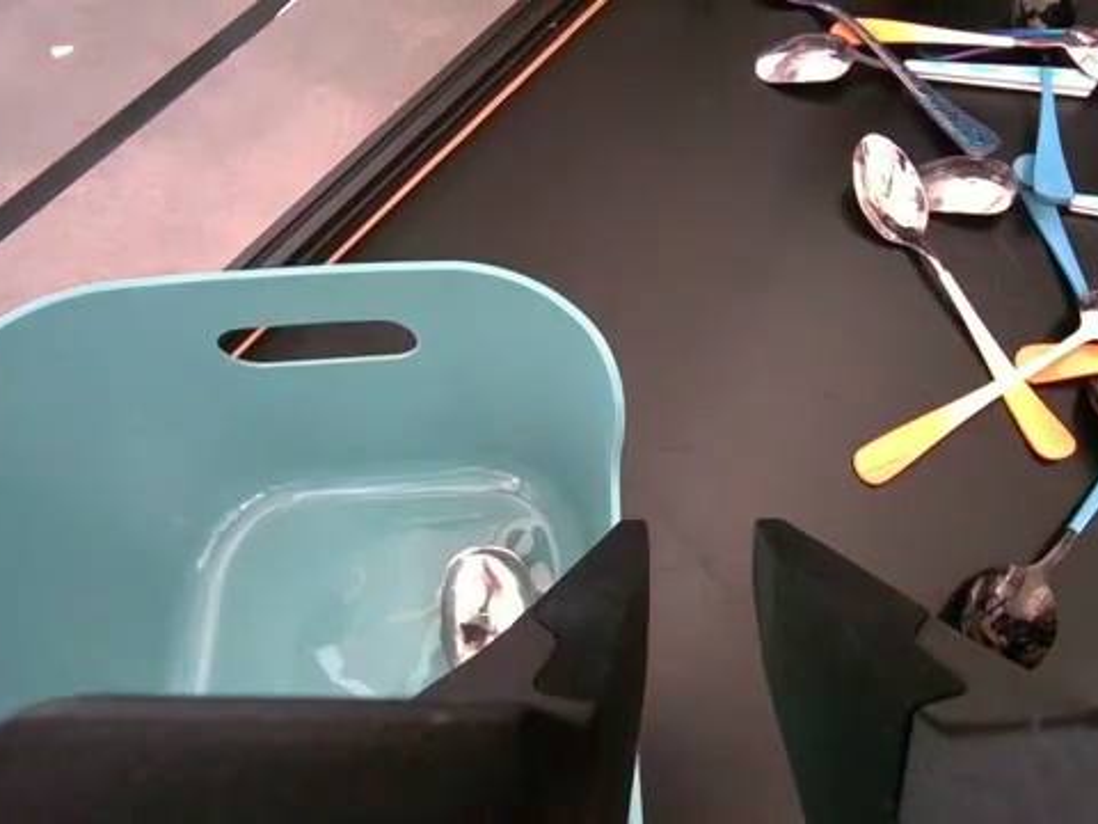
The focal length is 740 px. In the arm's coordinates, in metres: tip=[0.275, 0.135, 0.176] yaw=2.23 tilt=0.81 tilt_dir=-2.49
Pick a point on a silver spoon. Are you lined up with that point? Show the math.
Silver spoon: pixel (1012, 609)
Spot straight below the gripper: (654, 689)
Error right in the image ≈ 0.134 m
Error up in the image ≈ 0.026 m
Image right, in the arm's axes = (cos(yaw), sin(yaw)) = (cos(2.23), sin(2.23)) = (-0.612, 0.790)
Image up, in the arm's axes = (-sin(yaw), cos(yaw)) = (-0.790, -0.612)
Move = error right × image right + error up × image up = 0.134 × (-0.612, 0.790) + 0.026 × (-0.790, -0.612) = (-0.103, 0.090) m
Target = tip + move = (0.275, 0.135) + (-0.103, 0.090) = (0.172, 0.225) m
Length of the move = √((-0.103)² + 0.090²) = 0.137 m
Lined up (within 0.02 m)? 0.137 ≥ 0.02, so no
